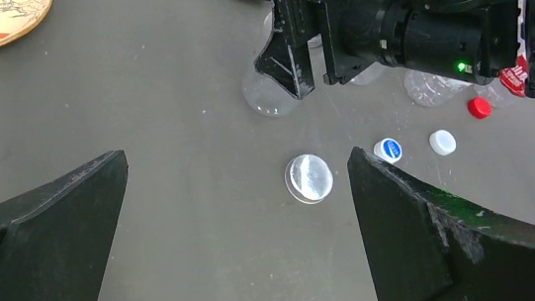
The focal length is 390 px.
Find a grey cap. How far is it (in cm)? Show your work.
Pixel: (309, 174)
Endpoints: (297, 157), (320, 201)
Size in the image = √((320 − 297)² + (201 − 157)²) = 50 px
Real size ≈ 5.3 cm
Depth = focal length × real size ÷ size in the image = 390 × 5.3 ÷ 50 = 41.3 cm
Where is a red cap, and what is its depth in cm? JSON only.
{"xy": [480, 107], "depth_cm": 55.5}
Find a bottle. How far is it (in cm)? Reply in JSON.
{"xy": [266, 97], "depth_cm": 44.4}
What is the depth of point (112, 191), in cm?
13.5
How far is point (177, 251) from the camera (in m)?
0.362
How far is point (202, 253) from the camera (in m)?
0.367
